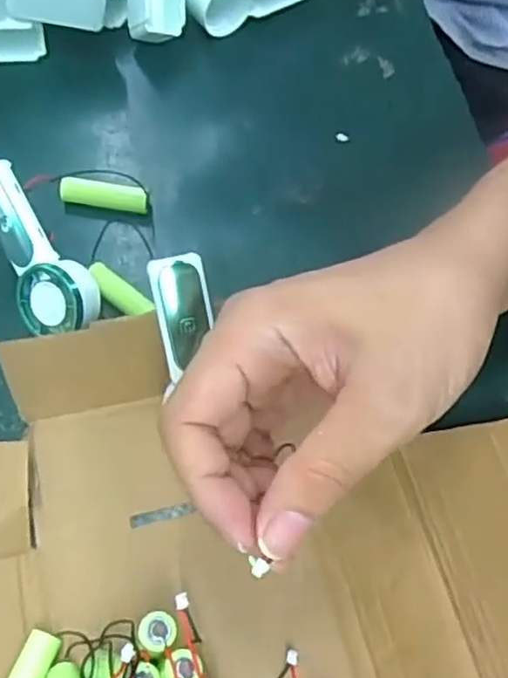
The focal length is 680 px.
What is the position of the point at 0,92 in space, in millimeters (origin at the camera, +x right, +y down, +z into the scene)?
(-160, -155, 432)

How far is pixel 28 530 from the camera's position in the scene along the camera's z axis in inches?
12.22

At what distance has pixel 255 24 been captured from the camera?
46.1 centimetres

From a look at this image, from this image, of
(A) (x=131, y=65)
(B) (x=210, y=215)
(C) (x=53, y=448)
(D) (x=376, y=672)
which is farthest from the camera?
(A) (x=131, y=65)

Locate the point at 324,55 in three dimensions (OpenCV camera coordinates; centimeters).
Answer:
(4.7, -18.7, 45.4)

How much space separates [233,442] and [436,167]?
0.242 meters

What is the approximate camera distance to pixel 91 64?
0.448m

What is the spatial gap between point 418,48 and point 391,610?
356 mm

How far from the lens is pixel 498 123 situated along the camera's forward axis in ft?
2.406

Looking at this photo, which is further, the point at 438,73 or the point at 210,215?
the point at 438,73

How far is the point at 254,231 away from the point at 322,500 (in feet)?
0.696

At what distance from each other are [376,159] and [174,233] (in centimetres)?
13.2

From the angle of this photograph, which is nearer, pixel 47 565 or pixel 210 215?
pixel 47 565

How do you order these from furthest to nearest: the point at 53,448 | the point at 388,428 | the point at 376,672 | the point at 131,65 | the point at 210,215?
1. the point at 131,65
2. the point at 210,215
3. the point at 53,448
4. the point at 376,672
5. the point at 388,428

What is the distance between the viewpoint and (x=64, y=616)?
0.302 metres

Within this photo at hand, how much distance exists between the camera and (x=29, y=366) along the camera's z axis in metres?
0.311

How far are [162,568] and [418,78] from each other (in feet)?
1.123

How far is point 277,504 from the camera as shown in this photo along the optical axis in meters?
0.221

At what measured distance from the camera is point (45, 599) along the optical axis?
0.304m

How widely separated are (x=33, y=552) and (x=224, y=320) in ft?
0.535

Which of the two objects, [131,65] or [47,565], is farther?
[131,65]

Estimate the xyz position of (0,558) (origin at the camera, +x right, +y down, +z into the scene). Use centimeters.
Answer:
(-11.4, 9.8, 30.7)

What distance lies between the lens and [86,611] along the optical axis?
11.96 inches
